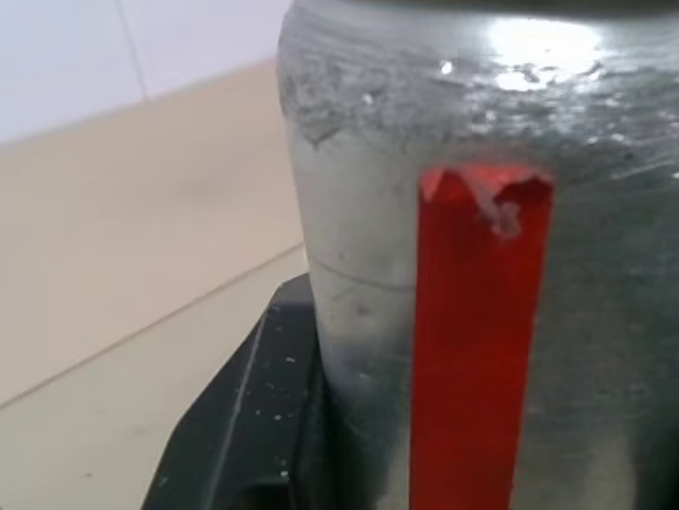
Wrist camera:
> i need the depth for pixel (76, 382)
299 millimetres or so.
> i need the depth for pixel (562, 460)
61 millimetres or so.
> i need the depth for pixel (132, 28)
686 millimetres or so.
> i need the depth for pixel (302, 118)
62 millimetres or so.
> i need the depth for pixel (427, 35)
55 millimetres or so.
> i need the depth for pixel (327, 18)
60 millimetres or so.
